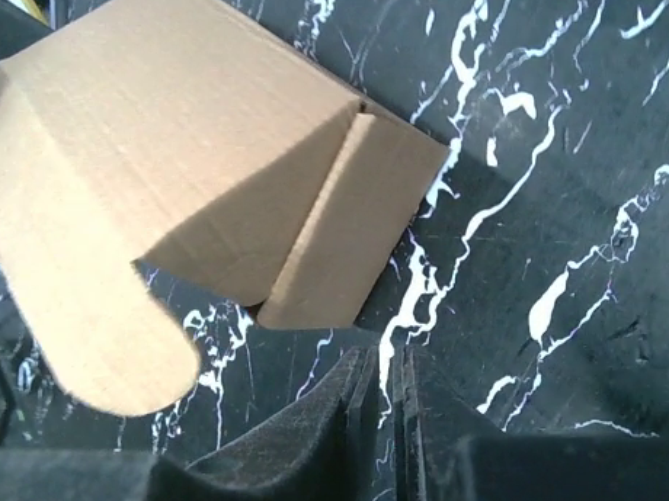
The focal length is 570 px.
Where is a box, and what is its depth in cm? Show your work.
Location: (160, 134)
Opposite edges: (55, 374), (275, 39)
Span in the image = sqrt((275 - 55)**2 + (374 - 39)**2) = 401 px
True span ~ 14.5 cm
Distance from the camera = focal length * true span / span in the image = 570 * 14.5 / 401 = 20.6 cm
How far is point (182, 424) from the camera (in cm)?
34.4
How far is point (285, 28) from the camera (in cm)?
30.2
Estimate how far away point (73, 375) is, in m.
0.179
